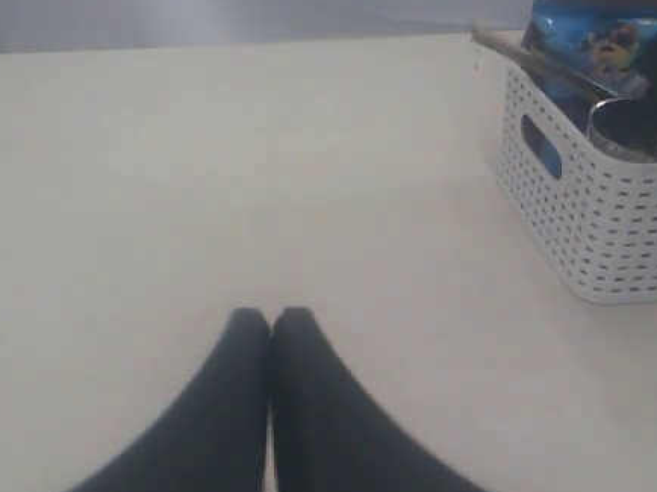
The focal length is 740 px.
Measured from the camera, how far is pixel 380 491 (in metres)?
0.068

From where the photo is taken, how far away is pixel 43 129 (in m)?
0.541

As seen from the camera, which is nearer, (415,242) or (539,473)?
(539,473)

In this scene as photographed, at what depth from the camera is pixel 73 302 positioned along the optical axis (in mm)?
403

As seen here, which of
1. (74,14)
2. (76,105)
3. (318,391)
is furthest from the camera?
(74,14)

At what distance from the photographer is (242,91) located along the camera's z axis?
1.945 feet

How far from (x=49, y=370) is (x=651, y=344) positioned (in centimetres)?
29.6

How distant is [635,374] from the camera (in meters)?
0.371

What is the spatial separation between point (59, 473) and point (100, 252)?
5.80 inches

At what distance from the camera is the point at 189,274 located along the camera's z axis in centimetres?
42.1

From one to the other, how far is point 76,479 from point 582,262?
26.4 cm

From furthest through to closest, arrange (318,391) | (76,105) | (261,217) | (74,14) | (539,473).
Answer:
(74,14)
(76,105)
(261,217)
(539,473)
(318,391)

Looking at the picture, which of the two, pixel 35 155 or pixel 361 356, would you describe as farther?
pixel 35 155

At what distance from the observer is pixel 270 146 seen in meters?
0.528

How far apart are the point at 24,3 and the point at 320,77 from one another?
324mm

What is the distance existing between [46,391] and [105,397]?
29mm

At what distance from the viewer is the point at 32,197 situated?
0.475 metres

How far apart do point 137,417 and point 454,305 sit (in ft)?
0.566

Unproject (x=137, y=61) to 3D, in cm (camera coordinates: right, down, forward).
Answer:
(-16.8, -16.2, 63.4)

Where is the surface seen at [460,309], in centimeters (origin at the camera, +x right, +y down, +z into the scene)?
(6.9, 3.3, 40.3)

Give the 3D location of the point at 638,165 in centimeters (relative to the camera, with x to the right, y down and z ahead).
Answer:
(13.9, -3.7, 34.6)

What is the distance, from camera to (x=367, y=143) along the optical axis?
0.534 m

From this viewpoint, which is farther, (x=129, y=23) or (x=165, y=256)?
(x=129, y=23)
